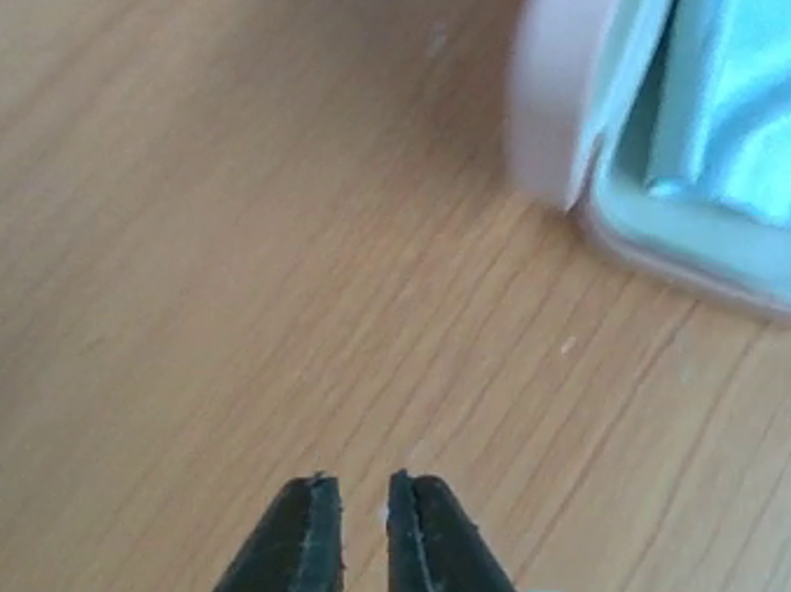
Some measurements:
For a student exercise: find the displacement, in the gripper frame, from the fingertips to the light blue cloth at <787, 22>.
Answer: 10.6 cm to the right, 1.7 cm up, 15.5 cm forward
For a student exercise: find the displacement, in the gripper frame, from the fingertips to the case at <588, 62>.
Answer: 3.6 cm to the right, 3.0 cm up, 7.2 cm forward
